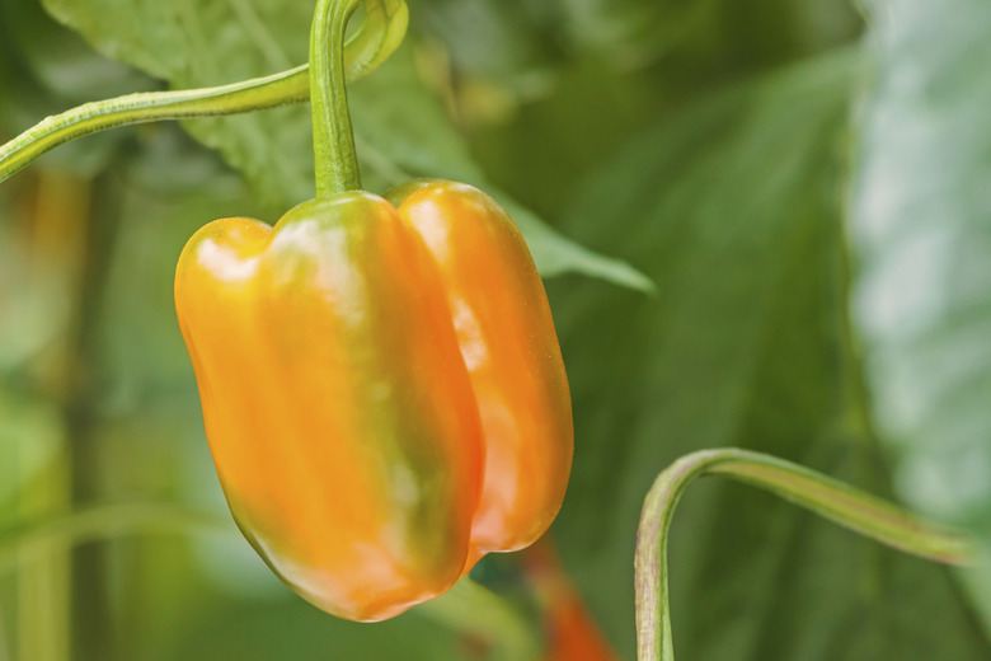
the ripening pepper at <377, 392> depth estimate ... 32.3 centimetres
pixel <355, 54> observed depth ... 36.4 centimetres
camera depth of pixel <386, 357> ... 32.5 centimetres
